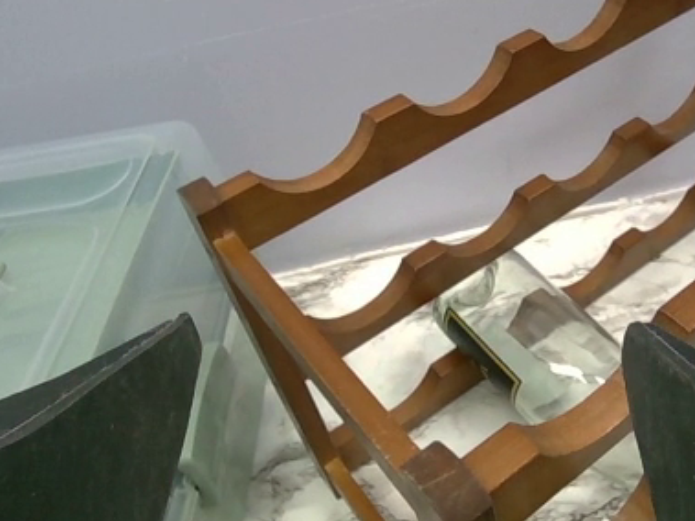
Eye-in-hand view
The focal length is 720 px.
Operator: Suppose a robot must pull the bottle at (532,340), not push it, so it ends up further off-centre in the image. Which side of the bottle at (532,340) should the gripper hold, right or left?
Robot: Right.
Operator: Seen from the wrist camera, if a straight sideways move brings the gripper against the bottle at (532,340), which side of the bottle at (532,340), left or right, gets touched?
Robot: Left.
